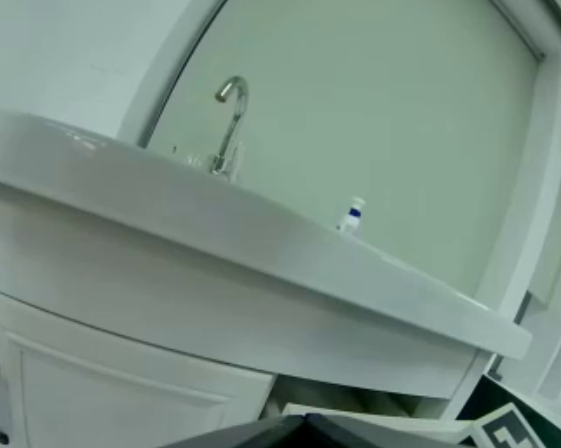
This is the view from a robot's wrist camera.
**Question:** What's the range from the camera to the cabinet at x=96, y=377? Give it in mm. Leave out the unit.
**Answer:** 181

